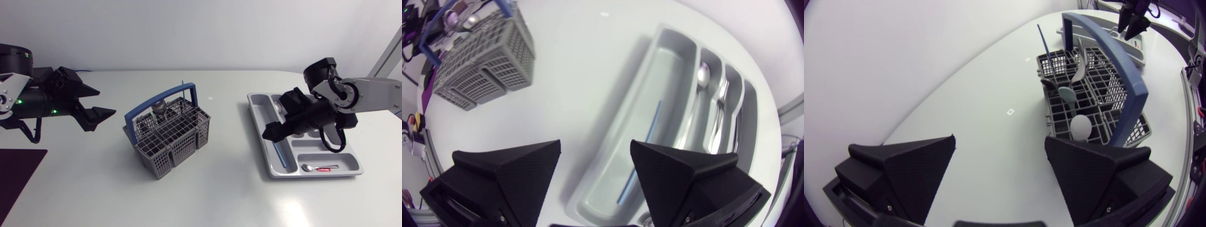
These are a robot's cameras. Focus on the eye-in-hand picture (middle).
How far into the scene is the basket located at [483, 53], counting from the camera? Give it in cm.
Maybe 13.9 cm.

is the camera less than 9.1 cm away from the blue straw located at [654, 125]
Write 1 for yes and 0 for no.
0

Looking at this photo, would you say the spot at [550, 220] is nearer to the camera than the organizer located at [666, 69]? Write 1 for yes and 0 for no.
1

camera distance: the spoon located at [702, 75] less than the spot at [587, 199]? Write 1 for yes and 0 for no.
0

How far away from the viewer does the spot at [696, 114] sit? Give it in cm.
That's 21.4 cm.

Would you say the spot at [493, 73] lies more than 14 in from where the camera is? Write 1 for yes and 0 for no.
0

